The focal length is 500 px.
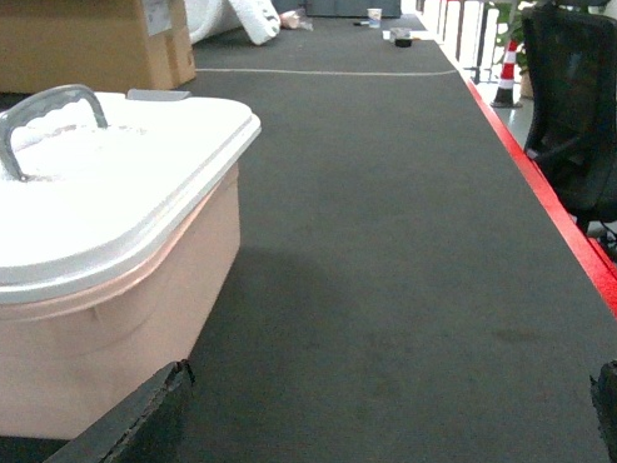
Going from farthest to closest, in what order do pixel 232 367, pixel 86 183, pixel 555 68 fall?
pixel 555 68 → pixel 232 367 → pixel 86 183

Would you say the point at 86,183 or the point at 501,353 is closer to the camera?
the point at 86,183

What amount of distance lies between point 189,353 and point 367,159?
1.744 ft

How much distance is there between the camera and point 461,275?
52.8 centimetres

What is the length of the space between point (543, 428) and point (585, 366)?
86 mm

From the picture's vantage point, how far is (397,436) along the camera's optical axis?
0.347 meters

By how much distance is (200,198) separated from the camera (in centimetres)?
35.8

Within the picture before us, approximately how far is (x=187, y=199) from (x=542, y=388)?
0.305 metres

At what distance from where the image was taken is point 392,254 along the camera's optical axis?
1.872 feet

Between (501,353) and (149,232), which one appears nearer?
(149,232)

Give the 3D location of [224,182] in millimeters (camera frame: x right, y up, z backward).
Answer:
(-75, 44, -463)

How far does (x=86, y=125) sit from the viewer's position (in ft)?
1.472

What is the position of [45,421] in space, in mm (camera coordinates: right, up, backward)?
(-168, -122, -325)

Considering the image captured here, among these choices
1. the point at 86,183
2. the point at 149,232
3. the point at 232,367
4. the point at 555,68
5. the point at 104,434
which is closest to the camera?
the point at 104,434

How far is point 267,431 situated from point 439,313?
0.203m

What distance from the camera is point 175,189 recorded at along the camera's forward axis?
0.329 metres

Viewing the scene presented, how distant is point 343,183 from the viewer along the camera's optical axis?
0.766 meters

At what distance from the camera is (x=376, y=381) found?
1.290 feet

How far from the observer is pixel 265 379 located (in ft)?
1.313

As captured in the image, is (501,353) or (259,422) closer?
(259,422)

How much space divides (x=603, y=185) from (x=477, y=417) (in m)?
1.441

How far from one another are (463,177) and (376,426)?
1.701ft

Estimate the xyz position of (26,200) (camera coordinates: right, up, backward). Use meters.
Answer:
(-0.168, 0.018, -0.314)
